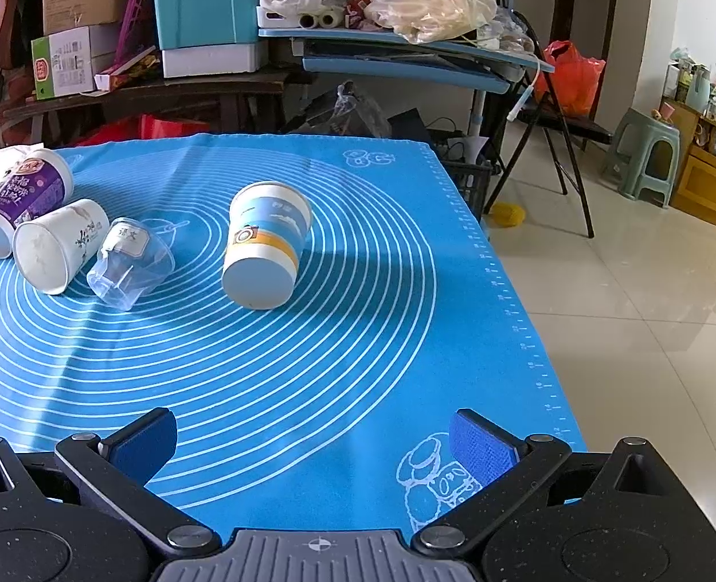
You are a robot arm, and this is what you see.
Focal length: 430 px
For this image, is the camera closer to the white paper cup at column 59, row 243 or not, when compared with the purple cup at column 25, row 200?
yes
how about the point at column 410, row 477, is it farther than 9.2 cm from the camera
yes
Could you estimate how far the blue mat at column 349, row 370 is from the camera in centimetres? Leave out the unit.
25.6
